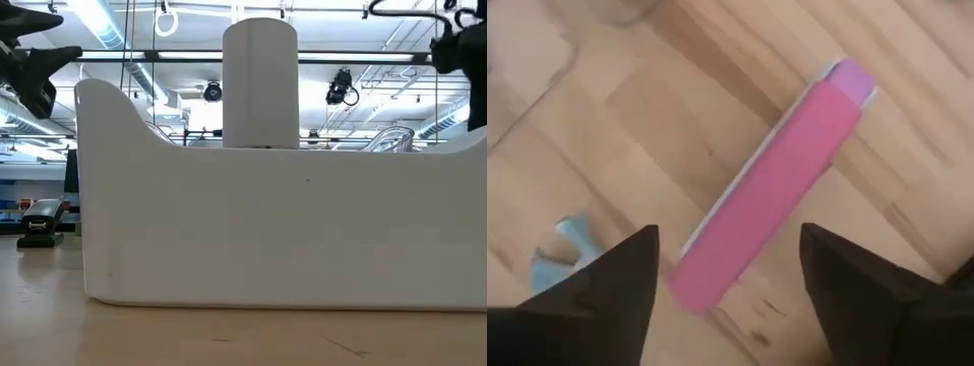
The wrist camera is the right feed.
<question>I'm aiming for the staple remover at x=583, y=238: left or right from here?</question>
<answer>left</answer>
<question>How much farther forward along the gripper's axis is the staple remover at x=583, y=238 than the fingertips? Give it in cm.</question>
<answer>11.9 cm</answer>
